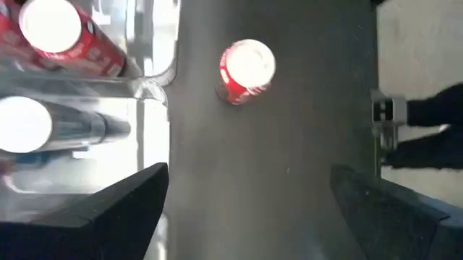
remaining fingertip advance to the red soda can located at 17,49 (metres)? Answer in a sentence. The remaining forward travel before the fingers are even with the red soda can located at 17,49 is 0.178 metres.
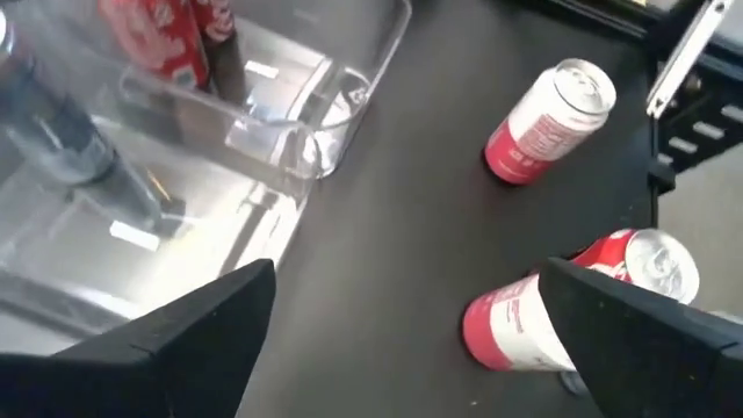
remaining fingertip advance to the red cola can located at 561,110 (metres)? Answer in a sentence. The remaining forward travel before the fingers are even with the red cola can located at 561,110 is 0.212 metres.
